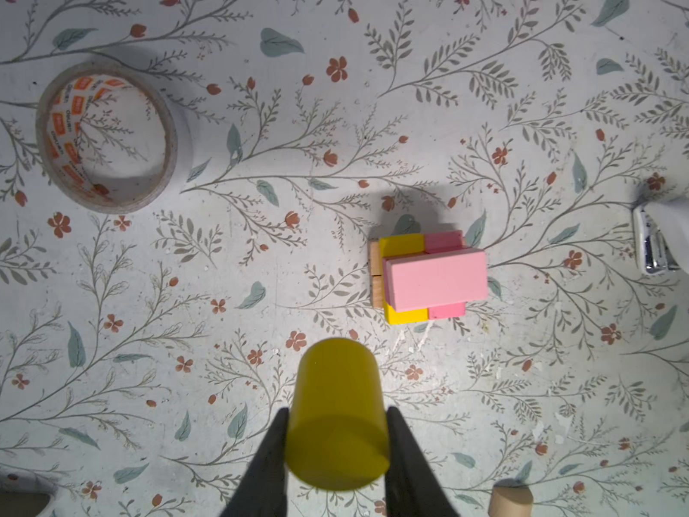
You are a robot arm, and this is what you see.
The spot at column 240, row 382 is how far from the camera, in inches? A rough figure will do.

9 in, roughly.

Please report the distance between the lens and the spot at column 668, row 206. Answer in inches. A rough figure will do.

It's about 9 in away.

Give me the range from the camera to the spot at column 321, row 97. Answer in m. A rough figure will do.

0.22 m, roughly.

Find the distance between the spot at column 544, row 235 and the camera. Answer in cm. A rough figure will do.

Somewhere near 25 cm.

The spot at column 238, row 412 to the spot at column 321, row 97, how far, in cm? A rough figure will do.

25 cm or so.

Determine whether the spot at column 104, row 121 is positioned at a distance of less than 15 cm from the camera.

no

